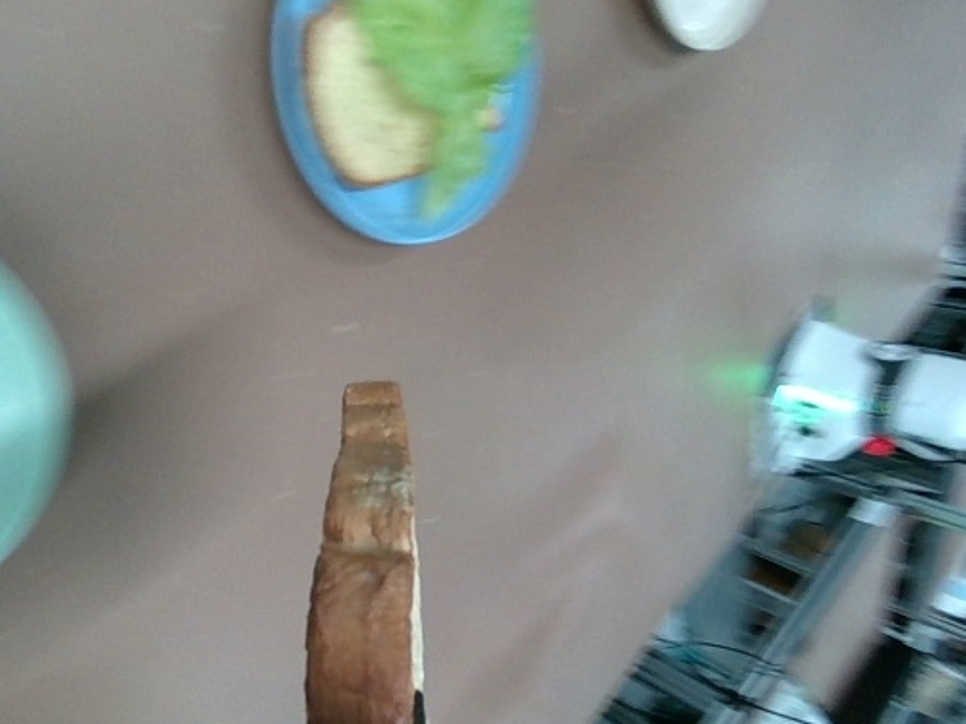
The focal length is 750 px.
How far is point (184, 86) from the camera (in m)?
0.386
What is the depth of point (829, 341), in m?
0.986
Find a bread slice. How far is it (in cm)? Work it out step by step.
Pixel: (378, 138)
Opposite edges: (304, 38), (410, 176)
Apparent size = sqrt((410 - 304)^2 + (176 - 38)^2) = 174 px
Physical size ≈ 10.2 cm
Depth = focal length * physical size / apparent size = 750 * 10.2 / 174 = 44.0 cm
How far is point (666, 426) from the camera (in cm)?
84.8
